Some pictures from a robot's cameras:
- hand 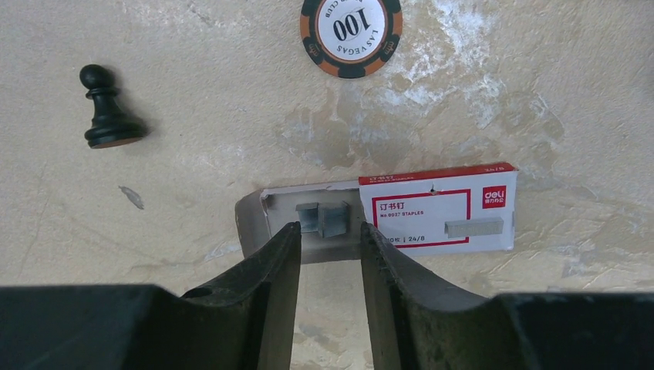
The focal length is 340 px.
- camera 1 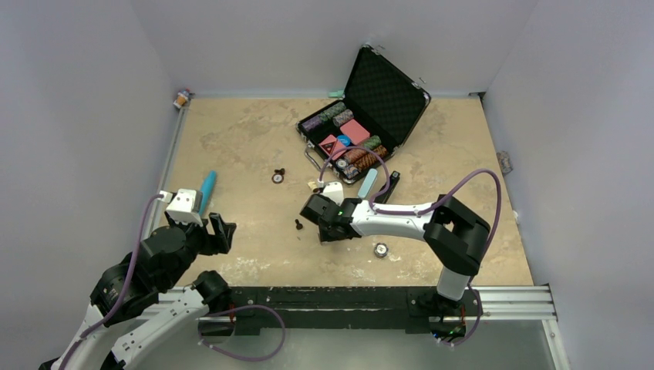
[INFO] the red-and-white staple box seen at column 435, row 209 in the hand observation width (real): 4 cm
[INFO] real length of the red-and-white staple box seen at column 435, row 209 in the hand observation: 6 cm
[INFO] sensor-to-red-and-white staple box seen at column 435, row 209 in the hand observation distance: 15 cm
